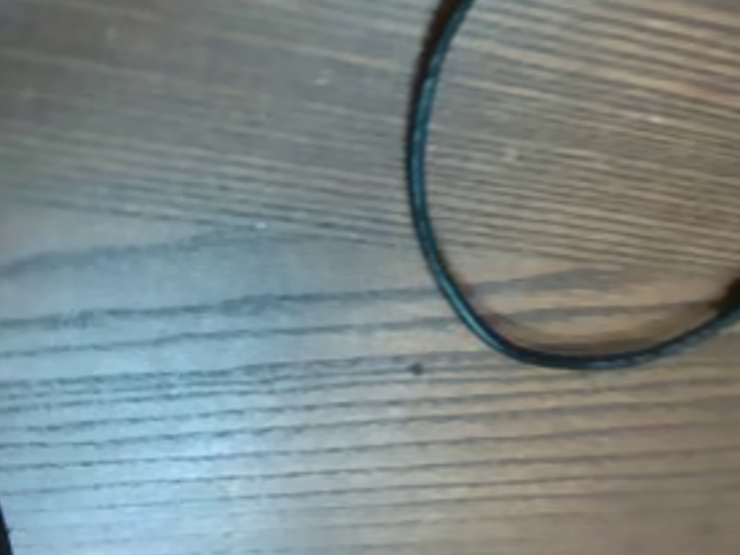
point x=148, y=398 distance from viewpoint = 248 millimetres
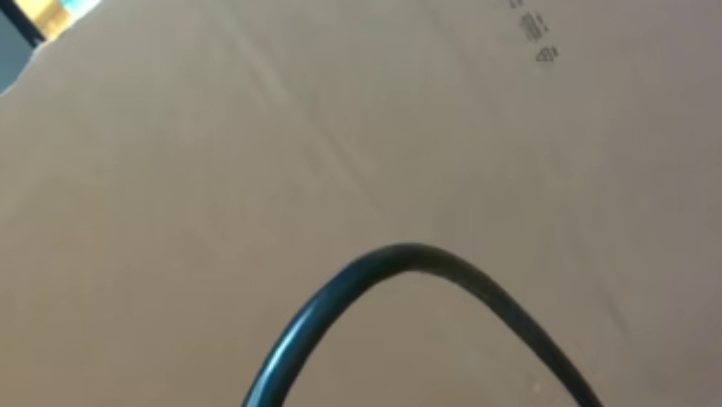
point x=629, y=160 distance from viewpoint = 579 millimetres
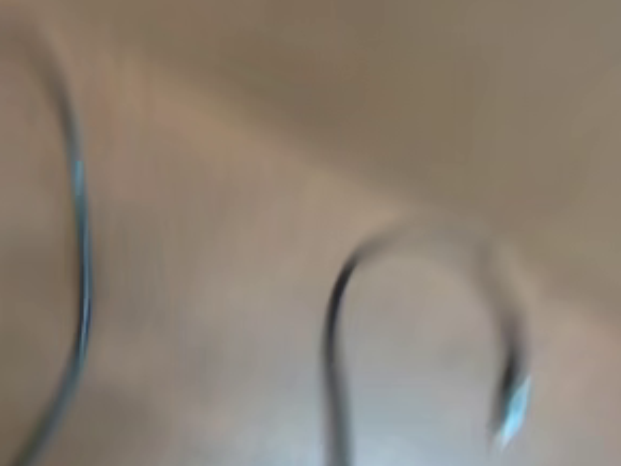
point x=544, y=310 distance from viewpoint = 441 millimetres
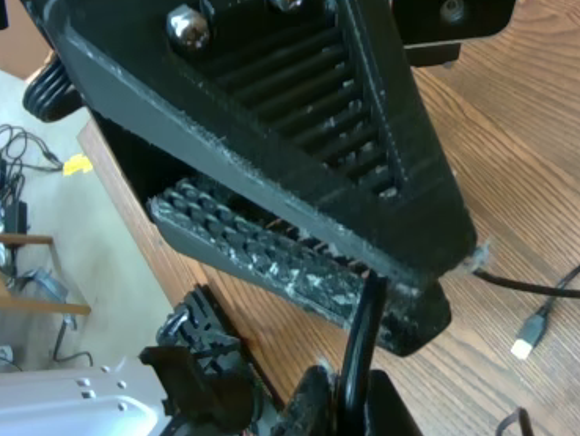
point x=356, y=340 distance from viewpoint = 87 millimetres
